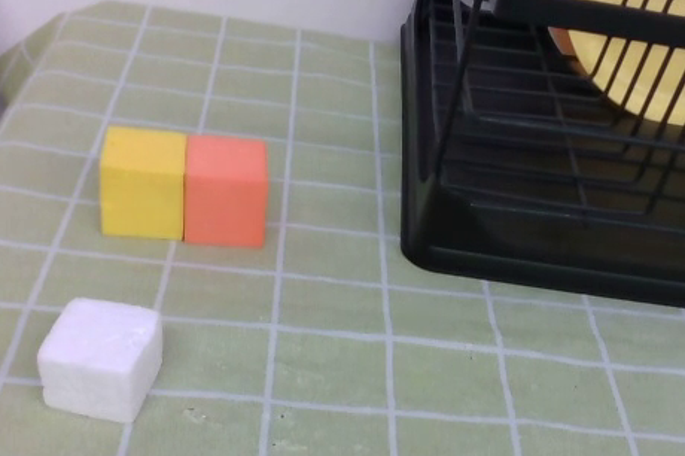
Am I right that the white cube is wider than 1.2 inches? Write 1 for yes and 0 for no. 1
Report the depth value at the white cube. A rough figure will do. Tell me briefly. Depth: 13 inches.
